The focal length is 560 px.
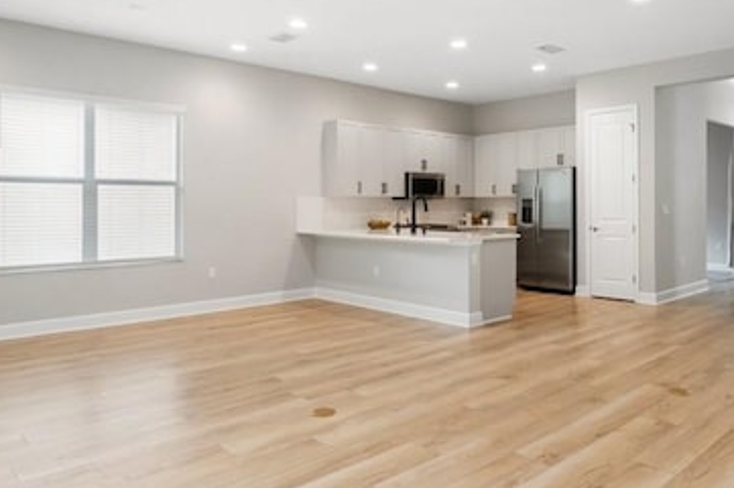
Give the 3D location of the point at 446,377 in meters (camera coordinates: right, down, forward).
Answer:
(0.58, 0.94, 4.02)

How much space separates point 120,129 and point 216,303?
7.15 feet

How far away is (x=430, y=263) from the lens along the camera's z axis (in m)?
6.06

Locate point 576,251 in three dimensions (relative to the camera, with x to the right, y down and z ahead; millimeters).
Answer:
(2920, 94, 7542)

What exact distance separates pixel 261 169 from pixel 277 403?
13.5 feet

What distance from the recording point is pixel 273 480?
260 centimetres

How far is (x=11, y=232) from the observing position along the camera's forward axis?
18.7 feet

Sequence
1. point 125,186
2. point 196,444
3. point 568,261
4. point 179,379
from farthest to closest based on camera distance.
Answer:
point 568,261
point 125,186
point 179,379
point 196,444

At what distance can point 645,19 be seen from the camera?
491 cm

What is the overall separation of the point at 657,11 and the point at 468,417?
3933 mm

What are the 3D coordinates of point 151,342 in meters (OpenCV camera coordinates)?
(-1.89, 0.87, 5.35)

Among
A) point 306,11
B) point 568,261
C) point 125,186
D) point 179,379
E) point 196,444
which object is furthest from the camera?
point 568,261

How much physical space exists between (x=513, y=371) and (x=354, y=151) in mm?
4457

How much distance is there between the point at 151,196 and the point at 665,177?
6084mm

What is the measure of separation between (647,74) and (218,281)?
571 centimetres

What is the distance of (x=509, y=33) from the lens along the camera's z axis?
5.47m

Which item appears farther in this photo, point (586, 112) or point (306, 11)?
point (586, 112)

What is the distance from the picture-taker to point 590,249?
23.7ft

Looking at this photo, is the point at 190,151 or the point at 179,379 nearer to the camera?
the point at 179,379

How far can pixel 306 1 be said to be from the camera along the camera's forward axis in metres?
4.77

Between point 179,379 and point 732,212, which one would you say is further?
point 732,212

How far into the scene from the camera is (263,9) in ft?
16.4

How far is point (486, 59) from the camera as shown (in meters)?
6.51
